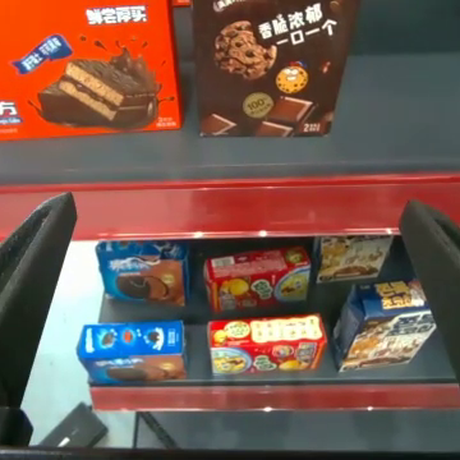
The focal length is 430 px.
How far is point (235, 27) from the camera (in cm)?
22.4
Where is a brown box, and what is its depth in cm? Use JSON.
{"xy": [271, 42], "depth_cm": 23.1}
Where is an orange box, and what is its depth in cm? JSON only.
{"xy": [23, 69], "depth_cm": 25.7}
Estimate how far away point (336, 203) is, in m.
0.27
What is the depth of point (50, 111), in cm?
27.8
